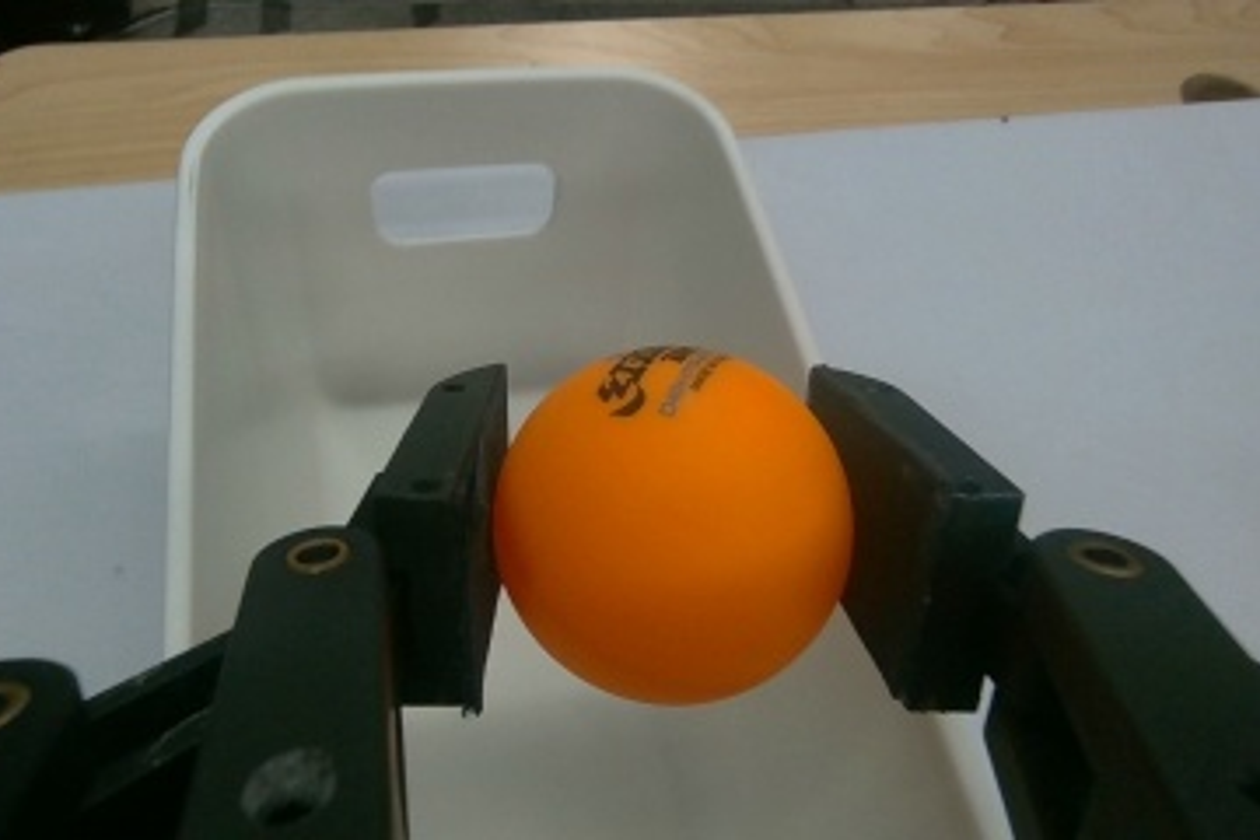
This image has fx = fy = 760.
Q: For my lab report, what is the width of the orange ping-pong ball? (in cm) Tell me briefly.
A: Maybe 4.0 centimetres.
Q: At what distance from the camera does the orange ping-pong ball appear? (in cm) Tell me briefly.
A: About 7.7 centimetres.
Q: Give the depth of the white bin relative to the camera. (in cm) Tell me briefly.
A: Close to 16.5 centimetres.
